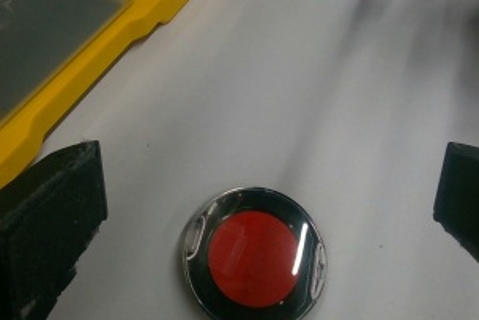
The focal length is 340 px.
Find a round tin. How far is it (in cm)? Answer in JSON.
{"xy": [252, 257], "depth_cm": 15.0}
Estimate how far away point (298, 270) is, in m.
0.15
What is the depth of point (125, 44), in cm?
20.7
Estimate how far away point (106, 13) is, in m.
0.19
